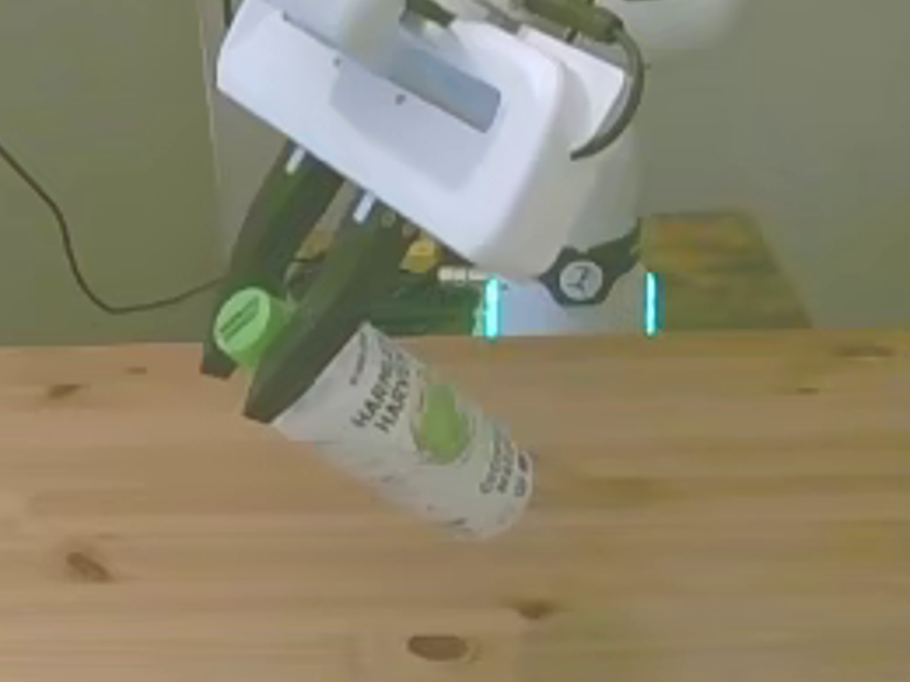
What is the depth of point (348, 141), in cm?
51.7
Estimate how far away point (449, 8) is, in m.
0.496
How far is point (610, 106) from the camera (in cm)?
45.5
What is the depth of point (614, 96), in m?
0.453
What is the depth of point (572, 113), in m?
0.458
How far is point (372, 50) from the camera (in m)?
0.524
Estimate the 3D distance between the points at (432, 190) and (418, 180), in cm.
0.9
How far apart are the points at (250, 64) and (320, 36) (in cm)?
4.1
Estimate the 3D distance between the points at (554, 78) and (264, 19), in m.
0.170
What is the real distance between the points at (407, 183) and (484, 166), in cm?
3.5
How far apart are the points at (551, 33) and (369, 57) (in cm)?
7.9
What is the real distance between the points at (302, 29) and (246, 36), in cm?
3.5
